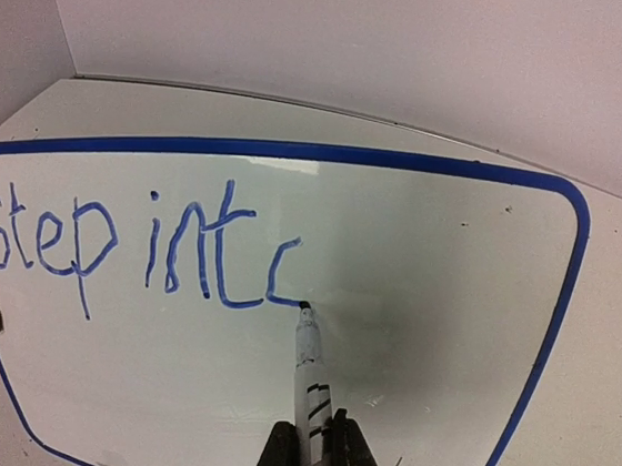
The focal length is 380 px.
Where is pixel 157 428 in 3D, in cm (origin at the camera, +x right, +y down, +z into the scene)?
(-7.9, 9.9, 16.7)

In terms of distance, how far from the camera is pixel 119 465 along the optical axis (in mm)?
184

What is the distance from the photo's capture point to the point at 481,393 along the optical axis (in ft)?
0.467

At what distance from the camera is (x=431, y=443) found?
0.152m

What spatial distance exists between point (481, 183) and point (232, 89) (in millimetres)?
566

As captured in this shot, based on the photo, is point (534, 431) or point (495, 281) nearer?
point (495, 281)

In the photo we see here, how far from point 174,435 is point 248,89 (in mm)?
542

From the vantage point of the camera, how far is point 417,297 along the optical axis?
13.2cm

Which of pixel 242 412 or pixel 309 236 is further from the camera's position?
pixel 242 412

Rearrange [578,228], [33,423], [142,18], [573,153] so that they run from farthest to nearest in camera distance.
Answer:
[142,18]
[573,153]
[33,423]
[578,228]

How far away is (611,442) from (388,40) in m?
0.509

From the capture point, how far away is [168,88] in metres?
0.576

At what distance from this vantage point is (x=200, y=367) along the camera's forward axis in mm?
150

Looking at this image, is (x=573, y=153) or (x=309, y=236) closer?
(x=309, y=236)

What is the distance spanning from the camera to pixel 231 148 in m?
0.123

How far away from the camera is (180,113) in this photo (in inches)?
20.40

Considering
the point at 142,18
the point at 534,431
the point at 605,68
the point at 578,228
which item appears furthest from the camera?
the point at 142,18

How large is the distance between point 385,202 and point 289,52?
0.472 m

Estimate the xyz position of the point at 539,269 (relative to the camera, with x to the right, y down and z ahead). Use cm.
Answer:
(8.5, 1.3, 12.5)

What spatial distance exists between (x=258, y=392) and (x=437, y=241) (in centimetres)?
9.5

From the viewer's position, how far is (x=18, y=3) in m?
0.493

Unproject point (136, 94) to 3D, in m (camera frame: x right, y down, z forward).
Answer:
(-0.292, -0.233, 0.568)

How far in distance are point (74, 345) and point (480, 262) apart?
0.183 meters
